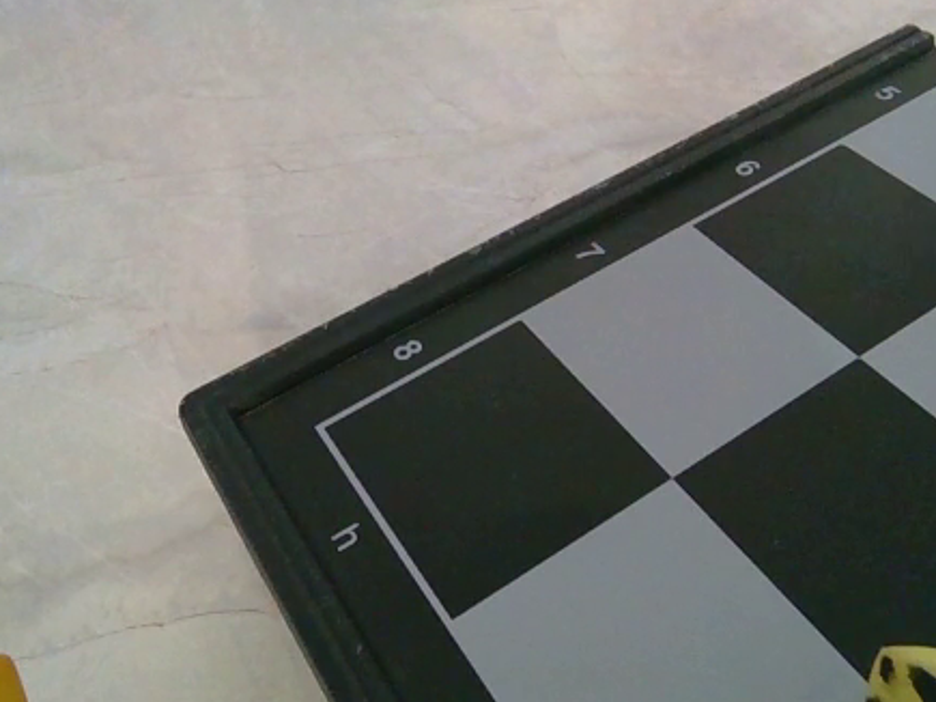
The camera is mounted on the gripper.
Please estimate how far the black-and-white chessboard seen at (743, 440) lies ahead of the gripper tips along its pointing axis.

4.6 cm

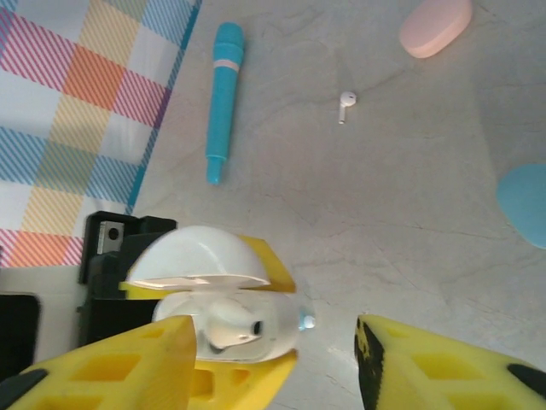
Please estimate how far the blue oval case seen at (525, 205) lies ahead of the gripper tips along its pointing axis.

12.9 cm

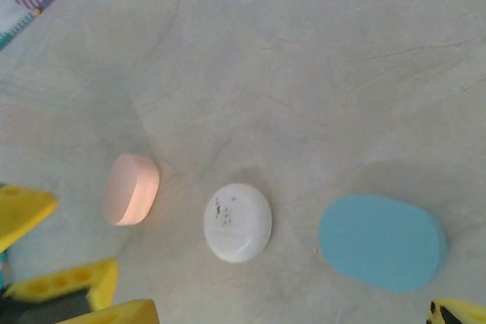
Please estimate how far the teal-blue oval plastic case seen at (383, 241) lies ahead of the gripper tips along its pointing axis.

7.2 cm

